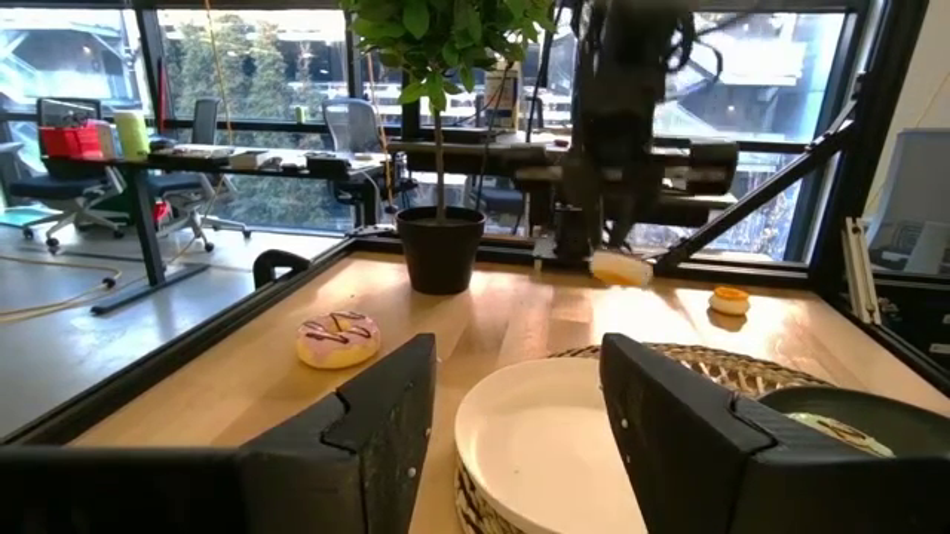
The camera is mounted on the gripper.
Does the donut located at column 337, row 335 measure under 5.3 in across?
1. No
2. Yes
2
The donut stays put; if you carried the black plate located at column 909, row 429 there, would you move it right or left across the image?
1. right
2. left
2
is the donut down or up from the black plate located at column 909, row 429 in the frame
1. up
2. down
1
